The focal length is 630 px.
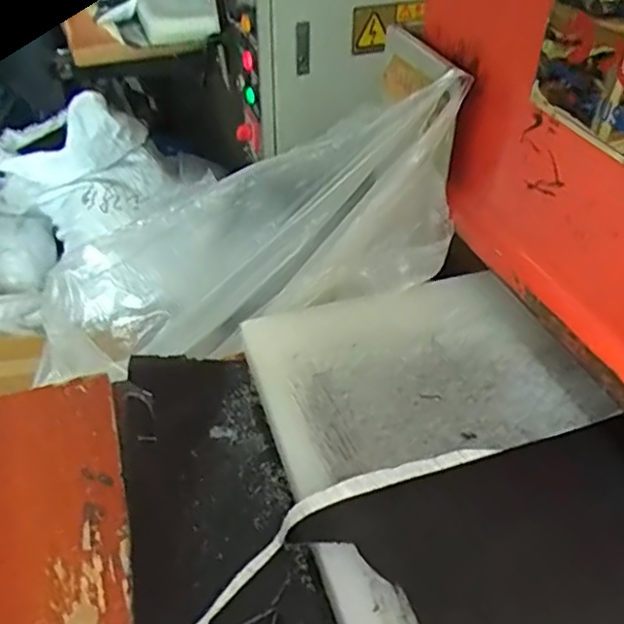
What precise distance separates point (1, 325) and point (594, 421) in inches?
44.73

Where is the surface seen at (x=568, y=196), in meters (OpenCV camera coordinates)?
(0.222, -0.100, 0.544)

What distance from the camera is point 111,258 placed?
809mm

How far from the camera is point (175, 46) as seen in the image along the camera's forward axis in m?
1.143

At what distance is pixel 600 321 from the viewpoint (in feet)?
1.721

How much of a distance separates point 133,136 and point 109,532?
1103 millimetres

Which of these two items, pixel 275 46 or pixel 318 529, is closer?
pixel 318 529

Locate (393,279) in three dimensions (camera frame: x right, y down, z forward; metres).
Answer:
(0.085, -0.034, 0.654)

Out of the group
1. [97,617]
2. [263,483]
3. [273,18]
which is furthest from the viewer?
[273,18]

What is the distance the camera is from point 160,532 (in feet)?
1.615

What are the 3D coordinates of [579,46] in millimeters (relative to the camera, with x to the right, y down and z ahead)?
(206, -204, 484)

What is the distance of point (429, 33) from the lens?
665mm

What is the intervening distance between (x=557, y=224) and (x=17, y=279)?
1.134 meters

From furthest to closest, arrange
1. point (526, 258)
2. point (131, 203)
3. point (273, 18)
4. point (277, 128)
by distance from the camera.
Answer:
point (131, 203), point (277, 128), point (273, 18), point (526, 258)

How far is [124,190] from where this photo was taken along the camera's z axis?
125.2 cm

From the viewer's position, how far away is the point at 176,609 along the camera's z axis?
0.444 metres

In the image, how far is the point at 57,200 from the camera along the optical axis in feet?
4.179

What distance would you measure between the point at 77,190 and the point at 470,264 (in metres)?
0.885

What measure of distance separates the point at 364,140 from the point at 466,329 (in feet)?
0.722

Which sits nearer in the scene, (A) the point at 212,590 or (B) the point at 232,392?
(A) the point at 212,590

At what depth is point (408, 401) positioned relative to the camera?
0.561 m

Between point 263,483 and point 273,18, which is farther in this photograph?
point 273,18

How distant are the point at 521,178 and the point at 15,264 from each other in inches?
41.60
